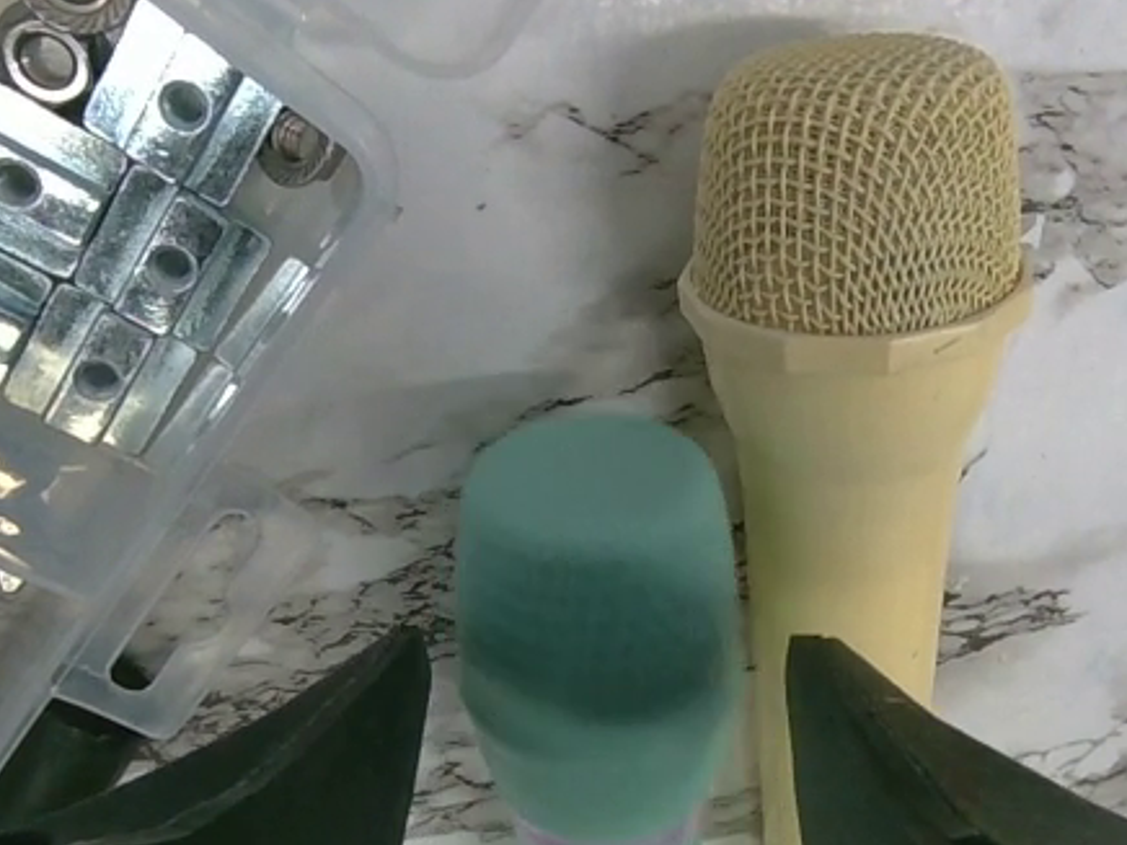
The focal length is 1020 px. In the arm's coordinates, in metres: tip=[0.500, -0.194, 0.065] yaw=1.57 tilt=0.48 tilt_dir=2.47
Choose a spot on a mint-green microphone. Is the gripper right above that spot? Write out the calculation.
Mint-green microphone: at (595, 585)
Going straight down, the gripper lands at: (615, 659)
Offset right in the image ≈ -0.003 m
Offset up in the image ≈ 0.016 m
Image right, in the arm's axes = (cos(yaw), sin(yaw)) = (cos(1.57), sin(1.57)) = (0.001, 1.000)
Image up, in the arm's axes = (-sin(yaw), cos(yaw)) = (-1.000, 0.001)
Move = offset right × image right + offset up × image up = -0.003 × (0.001, 1.000) + 0.016 × (-1.000, 0.001) = (-0.016, -0.003) m
Target = tip + move = (0.500, -0.194) + (-0.016, -0.003) = (0.484, -0.197) m
Length of the move = √((-0.016)² + (-0.003)²) = 0.016 m
Lined up (within 0.02 m)? 0.016 < 0.02, so yes
